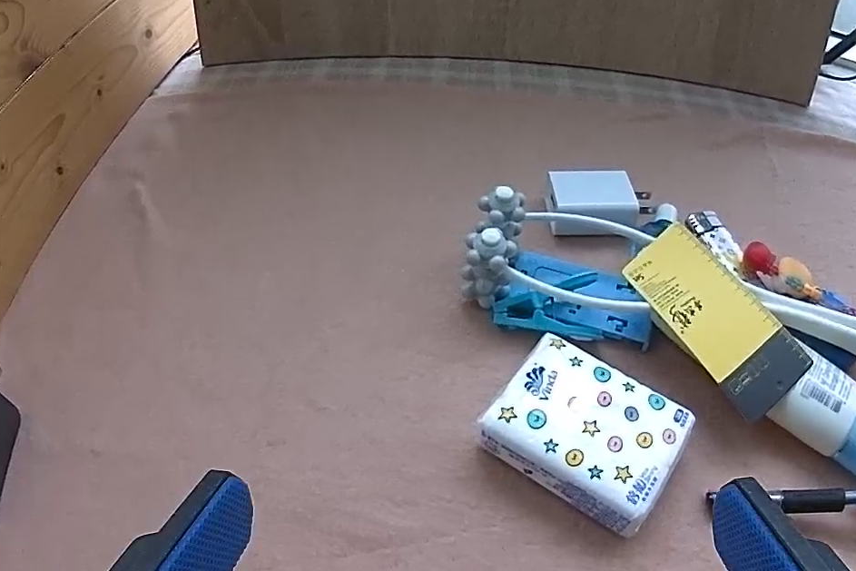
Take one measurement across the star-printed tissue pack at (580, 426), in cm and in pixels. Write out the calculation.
True size ≈ 7.4 cm
Opposite edges: (509, 381), (668, 482)
Apparent size = sqrt((668 - 509)^2 + (482 - 381)^2) = 188 px
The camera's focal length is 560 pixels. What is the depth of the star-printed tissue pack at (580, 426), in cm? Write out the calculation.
Distance = focal length * true size / apparent size = 560 * 7.4 / 188 = 22.0 cm
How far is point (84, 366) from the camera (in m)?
0.239
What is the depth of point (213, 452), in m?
0.220
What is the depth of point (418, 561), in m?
0.201
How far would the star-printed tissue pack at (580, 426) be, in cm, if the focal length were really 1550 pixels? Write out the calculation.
Distance = focal length * true size / apparent size = 1550 * 7.4 / 188 = 61.0 cm
